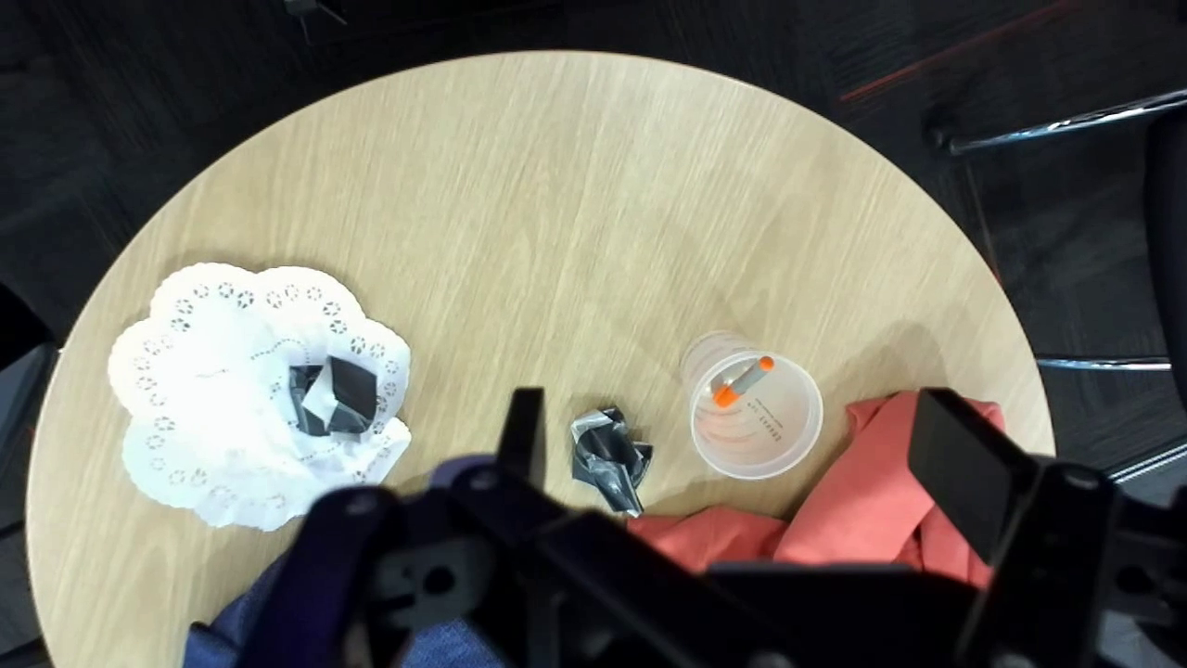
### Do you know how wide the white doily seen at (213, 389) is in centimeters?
22.3 cm

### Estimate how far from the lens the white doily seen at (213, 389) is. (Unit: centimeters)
53.6 cm

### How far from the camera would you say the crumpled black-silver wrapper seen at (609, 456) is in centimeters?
54.4 cm

